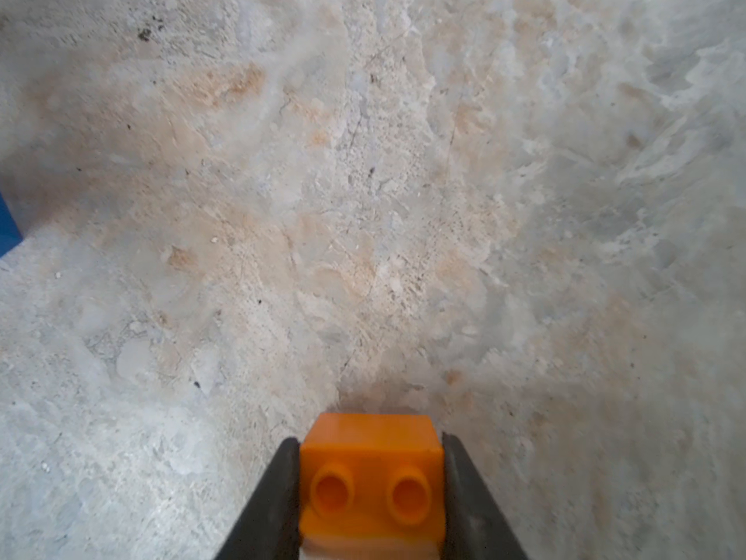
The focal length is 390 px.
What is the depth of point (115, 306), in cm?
12.7
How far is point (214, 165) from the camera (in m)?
0.14
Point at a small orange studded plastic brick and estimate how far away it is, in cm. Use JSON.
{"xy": [371, 459], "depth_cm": 8.1}
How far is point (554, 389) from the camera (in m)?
0.12
